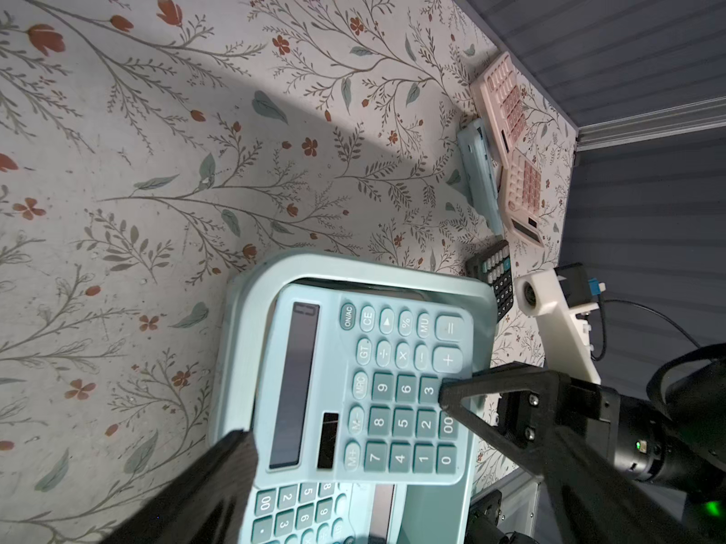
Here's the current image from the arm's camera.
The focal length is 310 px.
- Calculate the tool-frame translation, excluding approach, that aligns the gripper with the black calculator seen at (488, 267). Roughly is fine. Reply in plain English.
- Shift 14 cm right and 12 cm down.
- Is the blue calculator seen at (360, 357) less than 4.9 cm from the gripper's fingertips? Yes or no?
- No
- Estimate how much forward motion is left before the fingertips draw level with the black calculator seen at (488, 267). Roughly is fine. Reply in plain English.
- About 36 cm.
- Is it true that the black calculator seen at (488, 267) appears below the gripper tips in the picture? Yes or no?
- No.
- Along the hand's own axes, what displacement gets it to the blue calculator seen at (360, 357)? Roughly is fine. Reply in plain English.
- Shift 2 cm left, 5 cm down and 9 cm forward.
